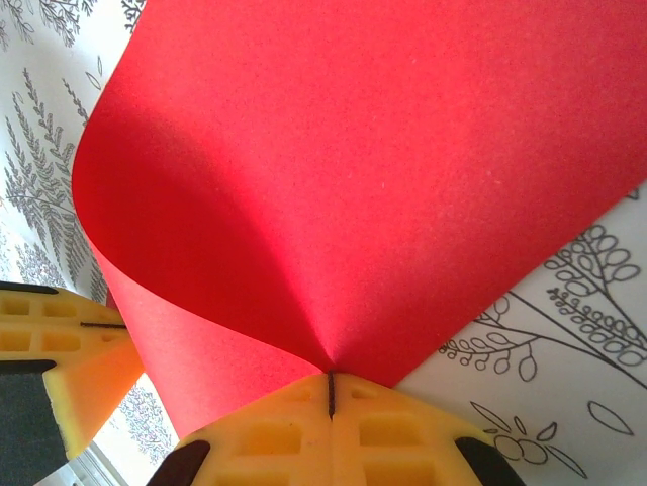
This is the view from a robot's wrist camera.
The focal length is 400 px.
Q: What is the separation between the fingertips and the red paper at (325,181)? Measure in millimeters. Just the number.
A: 51
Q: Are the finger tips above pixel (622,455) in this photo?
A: yes
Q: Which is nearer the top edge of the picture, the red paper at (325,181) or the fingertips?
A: the red paper at (325,181)
